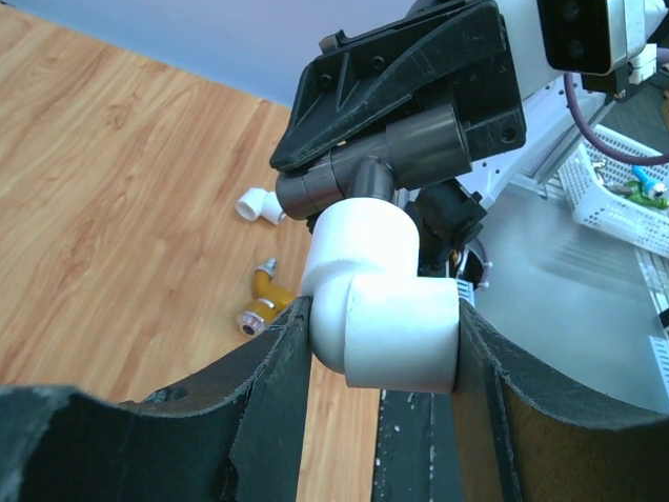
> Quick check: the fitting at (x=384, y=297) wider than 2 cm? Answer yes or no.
yes
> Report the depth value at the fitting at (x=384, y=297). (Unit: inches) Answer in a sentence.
The fitting at (x=384, y=297) has a depth from the camera of 4.9 in.
